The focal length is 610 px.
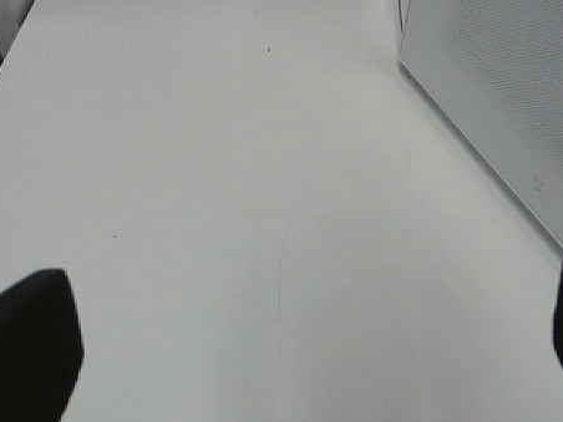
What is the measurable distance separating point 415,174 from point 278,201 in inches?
4.38

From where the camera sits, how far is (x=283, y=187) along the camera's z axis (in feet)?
1.554

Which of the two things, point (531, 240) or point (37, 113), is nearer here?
point (531, 240)

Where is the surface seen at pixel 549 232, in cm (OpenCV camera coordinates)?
(19.4, 1.5, 43.5)

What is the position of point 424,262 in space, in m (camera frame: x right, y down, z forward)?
(0.101, 0.036, 0.433)

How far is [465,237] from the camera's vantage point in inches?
17.51

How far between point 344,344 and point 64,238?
0.210 m

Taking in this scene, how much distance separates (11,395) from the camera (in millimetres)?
102

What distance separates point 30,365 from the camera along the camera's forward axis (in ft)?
0.353

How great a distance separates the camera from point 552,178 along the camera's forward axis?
0.409 m

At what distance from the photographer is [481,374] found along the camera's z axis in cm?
38.3

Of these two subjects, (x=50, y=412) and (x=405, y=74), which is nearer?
(x=50, y=412)

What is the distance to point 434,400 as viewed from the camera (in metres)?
0.374

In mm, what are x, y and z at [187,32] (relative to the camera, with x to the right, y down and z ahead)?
(-89, -169, 586)

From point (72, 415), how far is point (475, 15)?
369 millimetres

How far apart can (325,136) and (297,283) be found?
14.2 centimetres

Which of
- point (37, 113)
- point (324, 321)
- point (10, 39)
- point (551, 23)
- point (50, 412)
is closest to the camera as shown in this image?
point (50, 412)

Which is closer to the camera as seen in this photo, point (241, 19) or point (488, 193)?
point (488, 193)

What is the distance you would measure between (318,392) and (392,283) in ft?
0.305

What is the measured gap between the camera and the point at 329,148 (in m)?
0.498

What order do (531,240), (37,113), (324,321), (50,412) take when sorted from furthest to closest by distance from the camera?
(37,113)
(531,240)
(324,321)
(50,412)

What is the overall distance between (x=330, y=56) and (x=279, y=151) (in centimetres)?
12.8

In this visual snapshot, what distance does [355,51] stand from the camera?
0.570 metres
